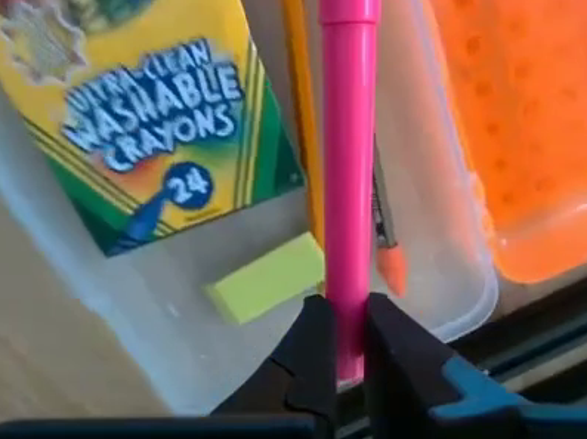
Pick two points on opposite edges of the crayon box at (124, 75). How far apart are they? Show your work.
Real size: about 7.0 cm
Edge pixels: (20, 112), (248, 32)
Size in the image = sqrt((248 - 20)^2 + (112 - 32)^2) = 242 px
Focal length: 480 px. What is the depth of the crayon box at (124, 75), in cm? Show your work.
Depth = focal length * real size / size in the image = 480 * 7.0 / 242 = 13.9 cm
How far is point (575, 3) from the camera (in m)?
0.18
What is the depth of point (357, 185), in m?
0.09
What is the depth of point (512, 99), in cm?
19.2
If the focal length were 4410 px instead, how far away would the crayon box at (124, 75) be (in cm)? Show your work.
Depth = focal length * real size / size in the image = 4410 * 7.0 / 242 = 127.6 cm
